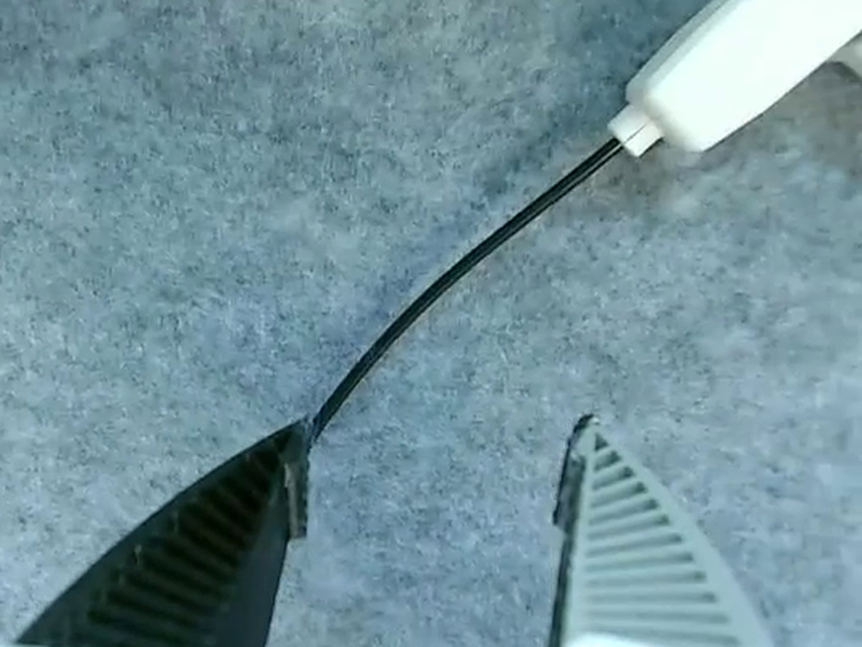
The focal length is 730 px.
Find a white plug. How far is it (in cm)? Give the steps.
Pixel: (785, 18)
Edge pixels: (714, 0), (767, 109)
Size in pixels = √((767 − 714)² + (109 − 0)²) = 121 px
True size ≈ 2.4 cm
Distance = focal length × true size ÷ size in pixels = 730 × 2.4 ÷ 121 = 14.5 cm
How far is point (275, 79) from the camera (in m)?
0.191
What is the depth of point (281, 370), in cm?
20.6
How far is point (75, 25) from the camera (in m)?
0.199
